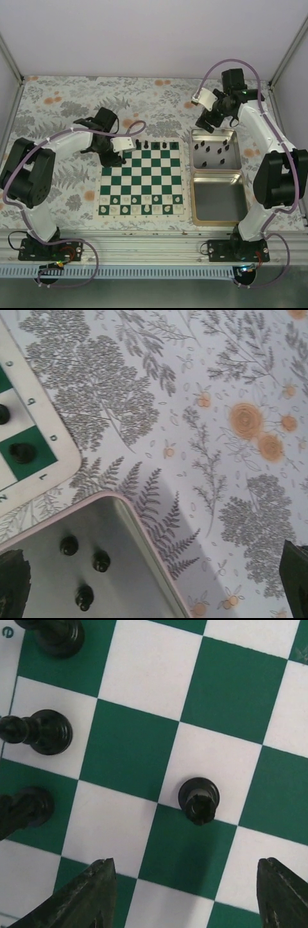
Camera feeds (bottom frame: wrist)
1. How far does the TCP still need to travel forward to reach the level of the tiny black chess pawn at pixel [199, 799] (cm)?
Close to 1.4 centimeters.
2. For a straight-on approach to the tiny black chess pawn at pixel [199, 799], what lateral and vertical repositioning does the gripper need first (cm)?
0.5 centimeters right and 2.2 centimeters up.
